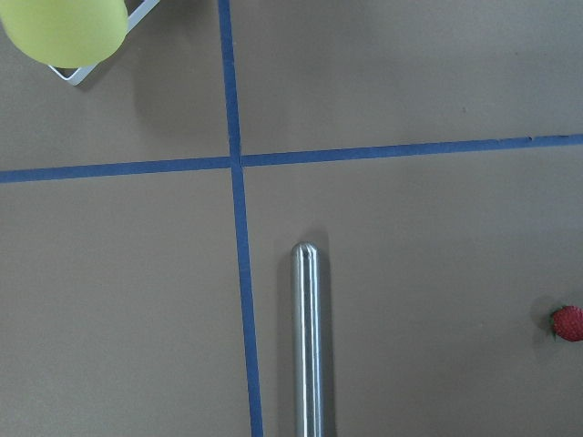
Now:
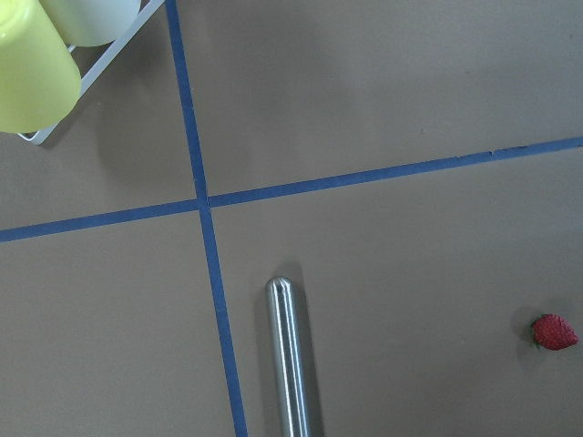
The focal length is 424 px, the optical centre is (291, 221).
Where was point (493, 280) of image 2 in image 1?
[518, 267]
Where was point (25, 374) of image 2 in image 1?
[46, 314]
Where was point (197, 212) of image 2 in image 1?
[229, 170]
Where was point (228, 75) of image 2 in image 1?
[272, 32]
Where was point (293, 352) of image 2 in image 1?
[313, 318]
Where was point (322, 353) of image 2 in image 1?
[341, 322]
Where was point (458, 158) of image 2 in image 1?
[497, 141]
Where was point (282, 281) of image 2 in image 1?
[309, 247]
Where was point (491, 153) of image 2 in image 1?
[531, 139]
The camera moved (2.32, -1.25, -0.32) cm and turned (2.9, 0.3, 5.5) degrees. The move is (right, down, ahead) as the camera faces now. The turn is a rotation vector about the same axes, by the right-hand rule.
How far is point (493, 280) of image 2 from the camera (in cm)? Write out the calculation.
Same point in image 1: (518, 267)
Lens distortion: small
With the camera's turn undone = (518, 267) rotated by (-2.9, -0.3, -5.5) degrees = (521, 267)
Parallax in x = 521 - 493 = 28 px
Pixels from centre = 521 - 291 = 230 px
Depth = (focal length × move right - pixels from centre × move ahead) / parallax = (424 × 2.32 - 230 × (-0.32)) / 28 = (983.68 - (-73.6)) / 28 = 1057.28 / 28 = 37.8 cm
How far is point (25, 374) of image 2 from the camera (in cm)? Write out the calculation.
Same point in image 1: (46, 314)
Lens distortion: small
With the camera's turn undone = (46, 314) rotated by (-2.9, -0.3, -5.5) degrees = (51, 361)
Parallax in x = 51 - 25 = 26 px
Pixels from centre = 51 - 291 = -240 px
Depth = (focal length × move right - pixels from centre × move ahead) / parallax = (424 × 2.32 - (-240) × (-0.32)) / 26 = (983.68 - 76.8) / 26 = 906.88 / 26 = 34.9 cm
